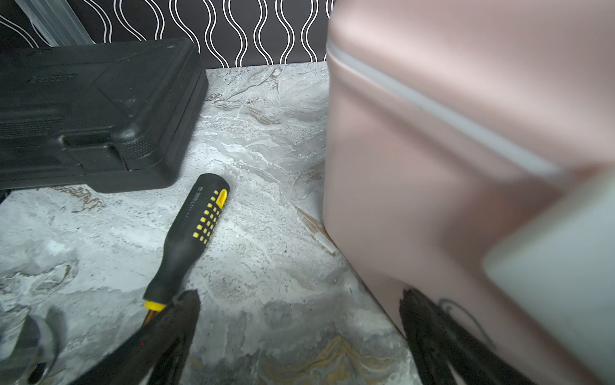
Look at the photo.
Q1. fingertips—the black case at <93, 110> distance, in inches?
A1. It measures 8.5 in.

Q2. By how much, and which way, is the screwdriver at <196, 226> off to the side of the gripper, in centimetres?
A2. Maybe 7.6 cm left.

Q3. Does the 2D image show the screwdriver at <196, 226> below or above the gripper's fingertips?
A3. In the 2D image, the screwdriver at <196, 226> is above the gripper's fingertips.

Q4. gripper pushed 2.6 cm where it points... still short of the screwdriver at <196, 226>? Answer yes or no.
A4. yes

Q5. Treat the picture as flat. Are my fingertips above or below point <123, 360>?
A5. The fingertips appear above point <123, 360> in the picture.

